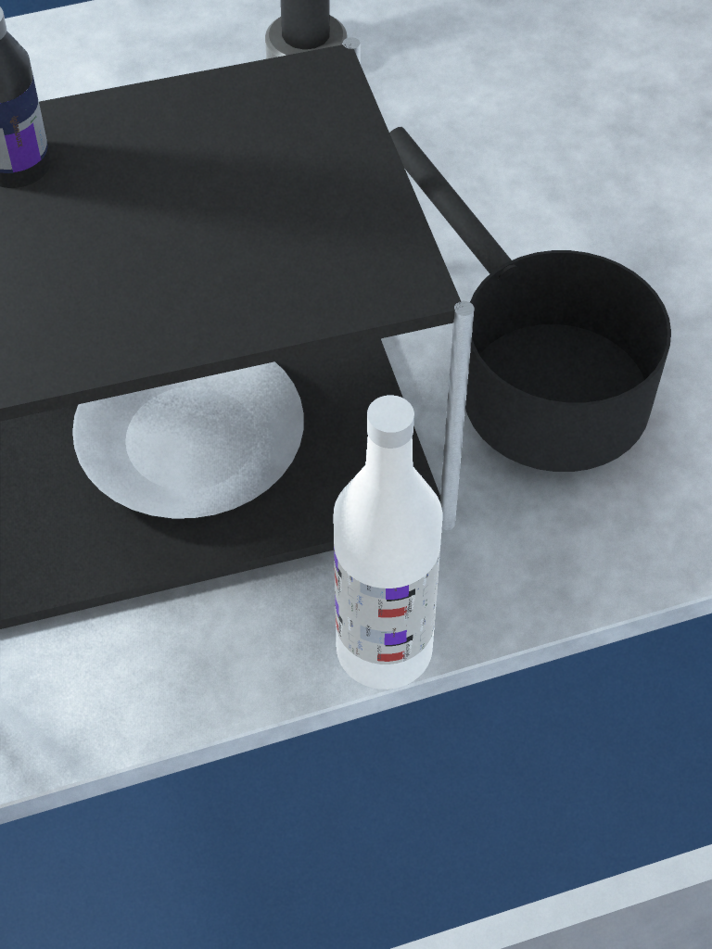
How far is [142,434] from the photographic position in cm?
137.2

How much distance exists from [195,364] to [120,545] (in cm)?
27.0

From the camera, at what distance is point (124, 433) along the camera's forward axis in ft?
4.502

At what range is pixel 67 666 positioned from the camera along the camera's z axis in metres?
1.262

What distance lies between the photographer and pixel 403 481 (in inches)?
41.97

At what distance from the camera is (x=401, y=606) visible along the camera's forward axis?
1151 mm

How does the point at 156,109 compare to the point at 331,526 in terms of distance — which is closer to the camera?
the point at 156,109

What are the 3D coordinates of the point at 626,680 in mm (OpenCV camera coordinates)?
(348, 266, 2079)

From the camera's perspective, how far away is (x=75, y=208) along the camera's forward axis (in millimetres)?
1176

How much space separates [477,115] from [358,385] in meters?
0.379

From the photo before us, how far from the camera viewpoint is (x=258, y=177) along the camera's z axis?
119.5 cm

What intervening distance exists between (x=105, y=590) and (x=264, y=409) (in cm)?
21.4

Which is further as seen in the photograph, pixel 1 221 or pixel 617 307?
pixel 617 307

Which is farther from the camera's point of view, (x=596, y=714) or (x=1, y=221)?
(x=596, y=714)

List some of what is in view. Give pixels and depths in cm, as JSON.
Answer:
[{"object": "pot", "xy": [553, 343], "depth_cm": 144.7}, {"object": "plate", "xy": [192, 442], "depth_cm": 136.7}]

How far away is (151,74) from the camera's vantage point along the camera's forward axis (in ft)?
5.453

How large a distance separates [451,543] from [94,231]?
0.391 metres

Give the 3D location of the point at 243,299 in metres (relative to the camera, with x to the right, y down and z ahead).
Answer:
(-0.079, -0.122, 1.125)
